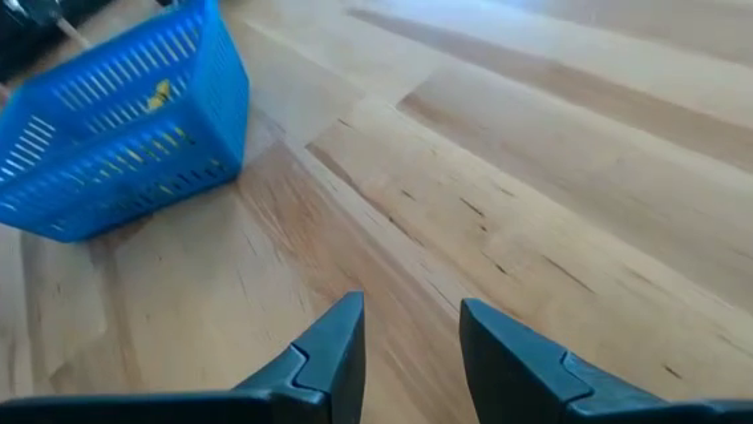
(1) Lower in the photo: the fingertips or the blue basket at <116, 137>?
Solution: the fingertips
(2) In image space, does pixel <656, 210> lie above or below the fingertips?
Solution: above
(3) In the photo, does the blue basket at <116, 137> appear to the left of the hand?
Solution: yep
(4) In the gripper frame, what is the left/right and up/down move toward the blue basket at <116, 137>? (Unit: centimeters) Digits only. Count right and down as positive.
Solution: (-13, -3)
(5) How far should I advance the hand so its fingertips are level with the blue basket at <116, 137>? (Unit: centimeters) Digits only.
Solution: 10
